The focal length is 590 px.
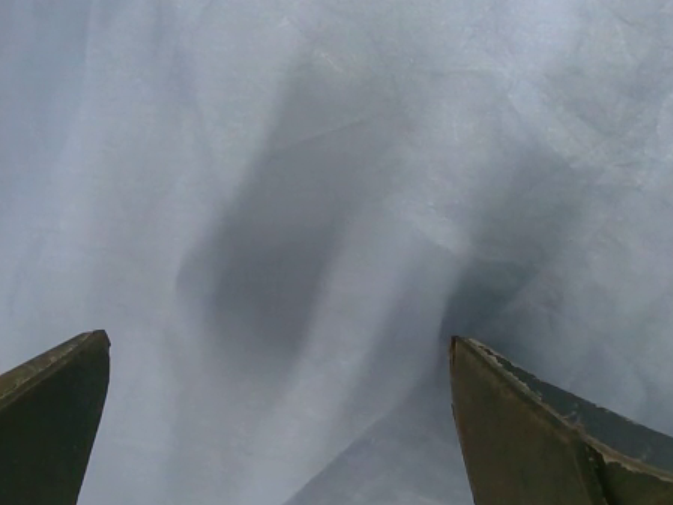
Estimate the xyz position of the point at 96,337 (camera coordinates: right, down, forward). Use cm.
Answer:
(-5.8, 2.1, 13.8)

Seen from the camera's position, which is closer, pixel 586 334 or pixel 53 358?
pixel 53 358

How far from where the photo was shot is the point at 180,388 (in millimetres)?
194

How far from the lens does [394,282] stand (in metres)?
0.166

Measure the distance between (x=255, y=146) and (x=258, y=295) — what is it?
0.045 m

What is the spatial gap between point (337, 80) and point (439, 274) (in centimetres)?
5.9

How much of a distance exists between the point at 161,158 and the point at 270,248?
1.68 inches

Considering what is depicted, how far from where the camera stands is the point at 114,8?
6.45 inches

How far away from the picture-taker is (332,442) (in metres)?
0.186

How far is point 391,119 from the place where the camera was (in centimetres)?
15.3

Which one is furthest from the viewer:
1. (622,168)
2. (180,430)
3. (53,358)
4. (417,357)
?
(180,430)

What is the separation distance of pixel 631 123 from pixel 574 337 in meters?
0.056

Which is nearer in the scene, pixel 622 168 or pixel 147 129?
pixel 622 168

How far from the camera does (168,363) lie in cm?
19.3

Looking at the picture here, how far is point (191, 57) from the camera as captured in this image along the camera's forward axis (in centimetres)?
16.2

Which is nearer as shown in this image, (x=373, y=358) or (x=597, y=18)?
(x=597, y=18)

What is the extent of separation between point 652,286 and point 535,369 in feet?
0.120

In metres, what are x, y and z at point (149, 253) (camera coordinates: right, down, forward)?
(-0.060, 0.000, 0.183)

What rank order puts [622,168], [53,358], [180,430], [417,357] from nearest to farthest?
[53,358] < [622,168] < [417,357] < [180,430]

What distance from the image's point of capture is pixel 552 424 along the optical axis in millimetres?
90

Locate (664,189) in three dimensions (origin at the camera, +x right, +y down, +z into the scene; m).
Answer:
(0.078, -0.015, 0.142)

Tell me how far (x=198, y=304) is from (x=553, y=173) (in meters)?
0.110

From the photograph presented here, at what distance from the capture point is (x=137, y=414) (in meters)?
0.202
